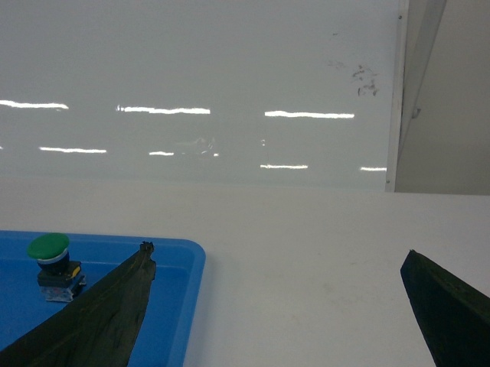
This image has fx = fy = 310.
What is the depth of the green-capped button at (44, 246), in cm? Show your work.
Actual span ~ 3.9 cm
Edges: (28, 246), (67, 246)
Span in pixels = 67 - 28 = 39 px
Distance = focal length * actual span / span in pixels = 310 * 3.9 / 39 = 31.0 cm
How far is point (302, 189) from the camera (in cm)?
60.9
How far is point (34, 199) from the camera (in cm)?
53.9
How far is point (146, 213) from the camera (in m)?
0.514
